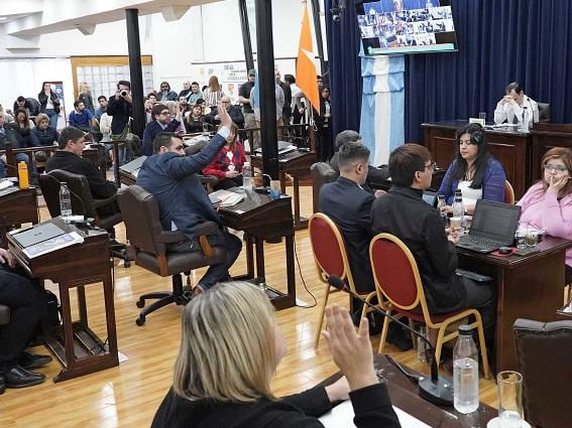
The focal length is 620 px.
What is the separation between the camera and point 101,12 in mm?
9918

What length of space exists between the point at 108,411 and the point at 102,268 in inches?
31.5

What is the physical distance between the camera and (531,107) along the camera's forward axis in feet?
23.3

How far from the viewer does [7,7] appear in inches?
472

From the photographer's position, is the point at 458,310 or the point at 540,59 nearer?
the point at 458,310

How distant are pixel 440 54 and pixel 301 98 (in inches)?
125

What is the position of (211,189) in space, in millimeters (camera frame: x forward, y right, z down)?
(6369, -727, -248)

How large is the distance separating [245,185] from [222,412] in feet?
12.9

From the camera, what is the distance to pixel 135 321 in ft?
15.3

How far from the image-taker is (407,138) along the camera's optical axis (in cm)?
983

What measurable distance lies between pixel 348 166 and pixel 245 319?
2.48m

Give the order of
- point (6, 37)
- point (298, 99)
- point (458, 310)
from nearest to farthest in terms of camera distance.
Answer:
point (458, 310) < point (298, 99) < point (6, 37)

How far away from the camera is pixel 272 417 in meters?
1.20

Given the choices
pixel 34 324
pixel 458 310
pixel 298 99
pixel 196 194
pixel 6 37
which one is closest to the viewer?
pixel 458 310

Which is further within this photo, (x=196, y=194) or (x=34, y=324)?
(x=196, y=194)

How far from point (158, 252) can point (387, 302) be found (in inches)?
63.0

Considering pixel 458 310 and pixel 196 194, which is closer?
pixel 458 310

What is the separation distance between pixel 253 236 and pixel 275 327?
326 centimetres

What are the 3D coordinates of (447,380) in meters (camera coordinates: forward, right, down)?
(1.81, 0.47, 0.48)

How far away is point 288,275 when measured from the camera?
4.71m

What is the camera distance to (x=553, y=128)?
20.3 feet

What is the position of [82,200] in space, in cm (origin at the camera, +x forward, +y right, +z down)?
(546, -167, -12)

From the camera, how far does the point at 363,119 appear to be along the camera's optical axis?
10.4 meters
